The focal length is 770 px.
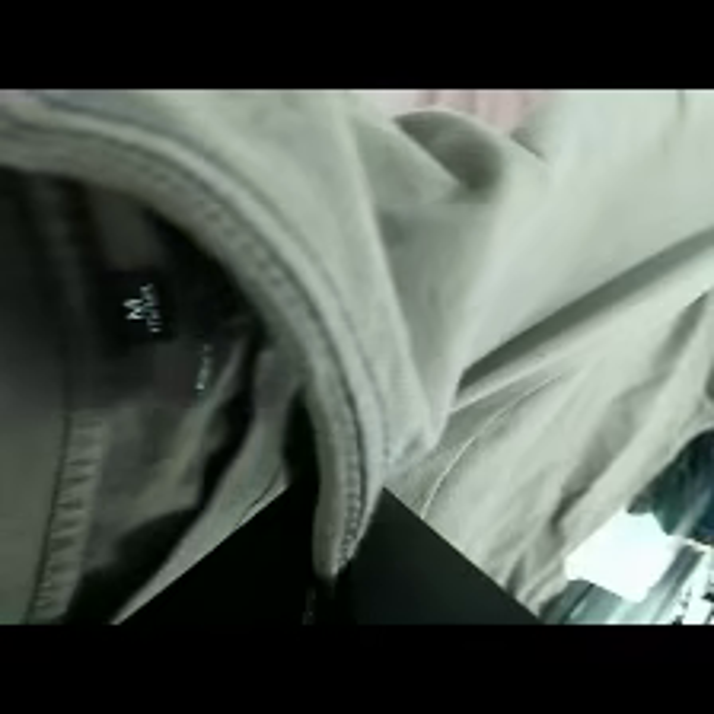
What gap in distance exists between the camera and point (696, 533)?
0.95 m

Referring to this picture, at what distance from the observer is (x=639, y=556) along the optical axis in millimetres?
759

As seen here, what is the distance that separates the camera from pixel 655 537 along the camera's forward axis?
0.79 m

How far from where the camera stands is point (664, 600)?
0.87 m
